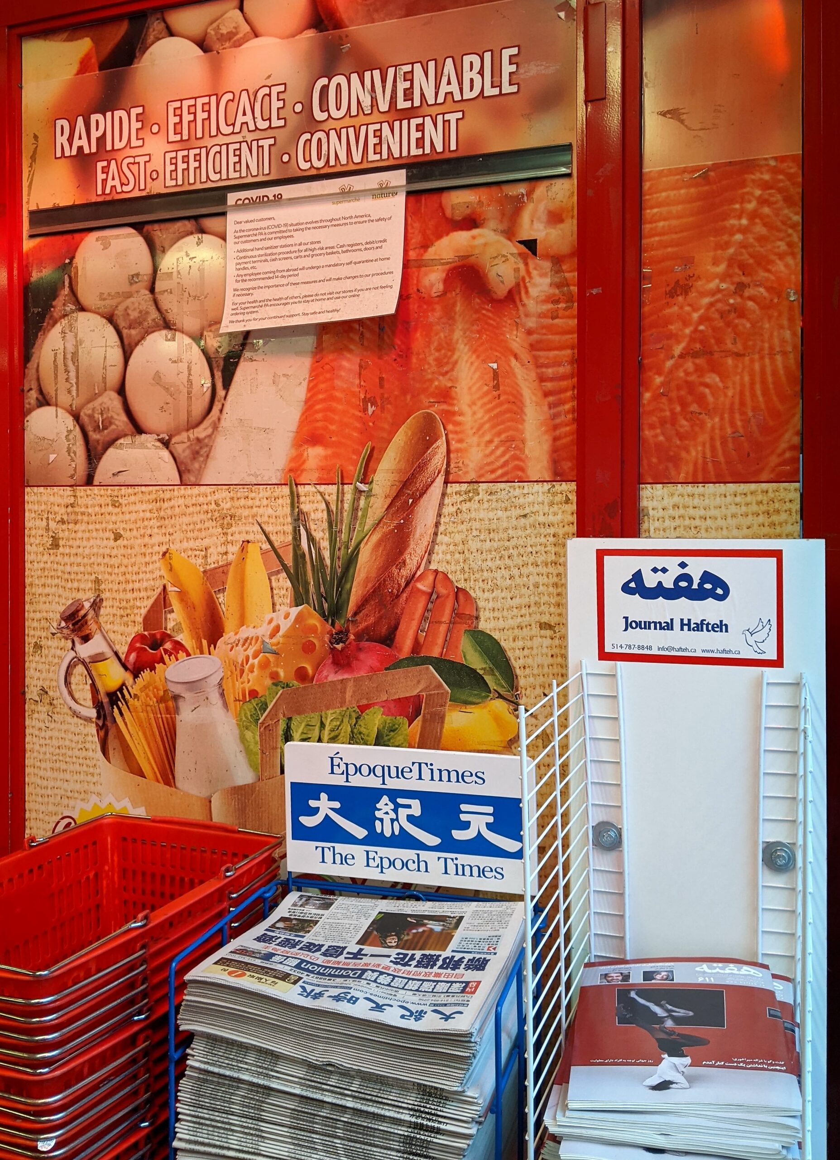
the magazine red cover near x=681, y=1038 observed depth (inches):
55.8
